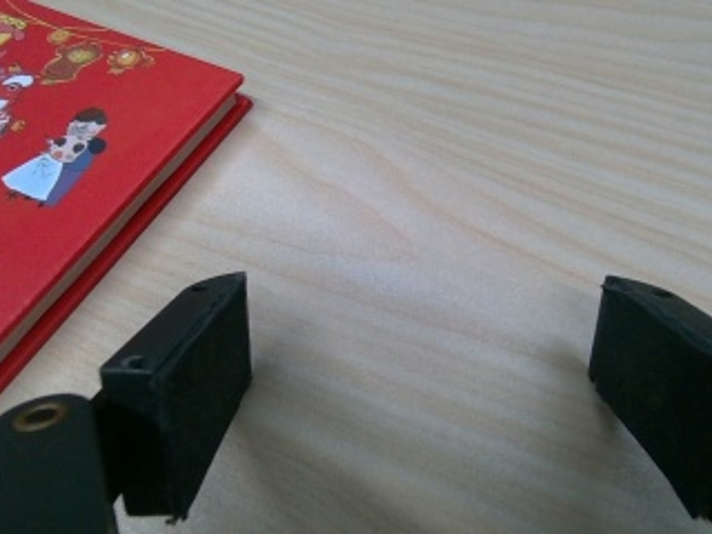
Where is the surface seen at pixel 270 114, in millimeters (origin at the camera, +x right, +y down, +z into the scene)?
(-25, -45, 143)

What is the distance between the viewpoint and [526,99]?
144 millimetres

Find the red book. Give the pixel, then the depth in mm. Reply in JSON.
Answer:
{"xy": [12, 167], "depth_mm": 120}

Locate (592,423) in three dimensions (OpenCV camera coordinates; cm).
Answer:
(4.8, 3.2, 9.6)

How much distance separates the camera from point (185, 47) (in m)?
0.16

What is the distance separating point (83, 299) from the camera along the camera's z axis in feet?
0.37

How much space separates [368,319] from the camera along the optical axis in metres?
0.11

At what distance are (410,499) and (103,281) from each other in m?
0.09

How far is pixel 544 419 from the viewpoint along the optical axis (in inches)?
3.82

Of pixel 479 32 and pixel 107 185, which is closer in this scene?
pixel 107 185

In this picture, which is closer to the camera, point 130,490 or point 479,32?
point 130,490

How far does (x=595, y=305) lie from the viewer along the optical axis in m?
0.11

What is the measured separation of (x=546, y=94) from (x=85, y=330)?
14.1cm

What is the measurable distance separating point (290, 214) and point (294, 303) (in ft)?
0.08

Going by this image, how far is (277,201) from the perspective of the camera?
0.417 feet

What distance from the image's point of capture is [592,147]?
0.13 m

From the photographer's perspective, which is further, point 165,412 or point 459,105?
point 459,105

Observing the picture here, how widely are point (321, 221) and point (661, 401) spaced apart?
83mm
